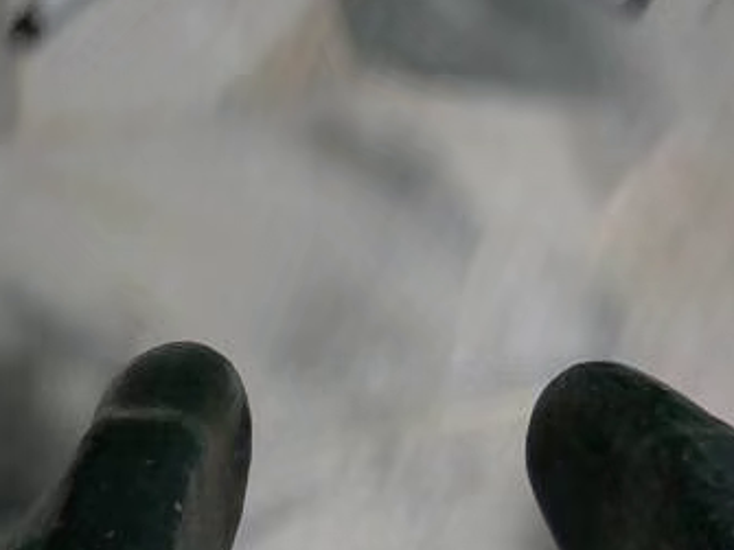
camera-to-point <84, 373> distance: 0.673 metres
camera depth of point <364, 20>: 0.833 metres
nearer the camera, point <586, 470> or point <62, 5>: point <586, 470>
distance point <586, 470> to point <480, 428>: 0.624 metres
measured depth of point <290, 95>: 0.796 metres
